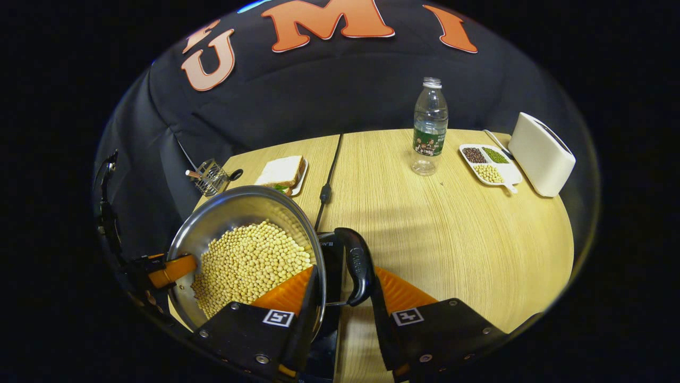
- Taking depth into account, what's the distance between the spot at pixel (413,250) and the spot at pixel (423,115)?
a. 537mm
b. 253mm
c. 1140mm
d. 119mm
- b
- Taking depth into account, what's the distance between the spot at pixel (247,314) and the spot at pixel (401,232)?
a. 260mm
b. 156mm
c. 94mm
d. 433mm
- a
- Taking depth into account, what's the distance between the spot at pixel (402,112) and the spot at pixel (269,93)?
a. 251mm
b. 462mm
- b
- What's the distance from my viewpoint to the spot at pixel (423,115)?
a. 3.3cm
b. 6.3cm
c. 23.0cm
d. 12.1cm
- c
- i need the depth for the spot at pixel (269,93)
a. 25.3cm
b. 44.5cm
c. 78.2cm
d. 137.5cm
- b
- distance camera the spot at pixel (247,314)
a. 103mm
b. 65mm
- b
